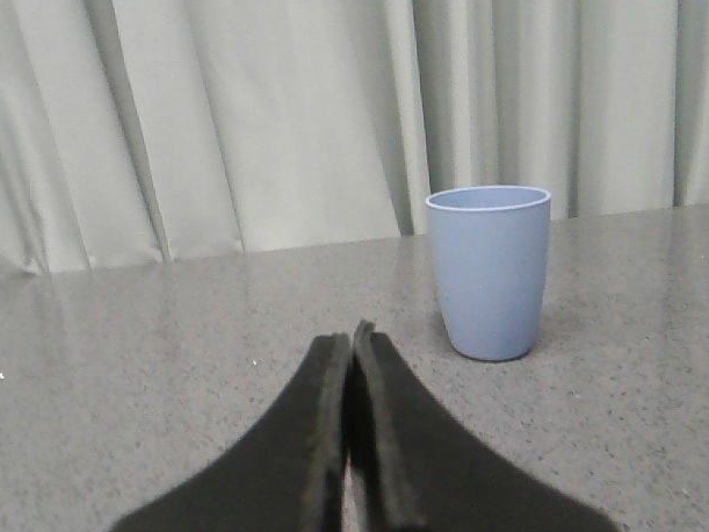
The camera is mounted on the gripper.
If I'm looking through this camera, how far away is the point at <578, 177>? 0.762 m from the camera.
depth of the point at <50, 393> The depth is 0.385 m.
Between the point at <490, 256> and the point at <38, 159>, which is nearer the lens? The point at <490, 256> is closest.
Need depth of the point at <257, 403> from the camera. Somewhere near 0.348 m.
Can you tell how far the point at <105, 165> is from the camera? Close to 0.643 m.
